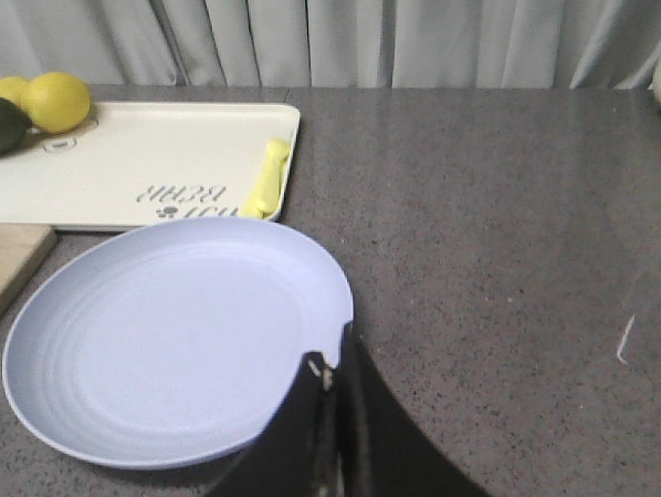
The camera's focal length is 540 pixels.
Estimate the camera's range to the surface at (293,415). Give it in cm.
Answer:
8.6 cm
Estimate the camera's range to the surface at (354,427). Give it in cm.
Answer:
8.4 cm
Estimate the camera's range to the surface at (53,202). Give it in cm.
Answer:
52.6 cm
